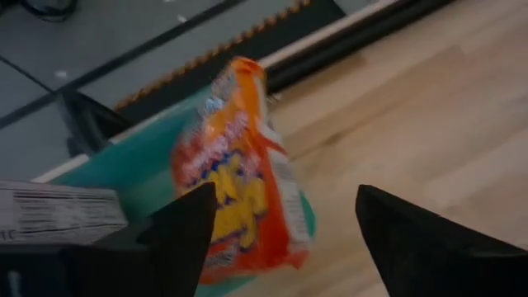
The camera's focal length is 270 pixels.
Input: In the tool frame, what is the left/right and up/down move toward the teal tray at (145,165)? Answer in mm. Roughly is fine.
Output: left: 104mm / down: 26mm
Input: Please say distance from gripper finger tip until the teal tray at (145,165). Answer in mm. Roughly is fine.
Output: about 142mm
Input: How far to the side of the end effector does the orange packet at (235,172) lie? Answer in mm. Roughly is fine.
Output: left: 25mm
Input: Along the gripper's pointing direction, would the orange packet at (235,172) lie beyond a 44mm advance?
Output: no
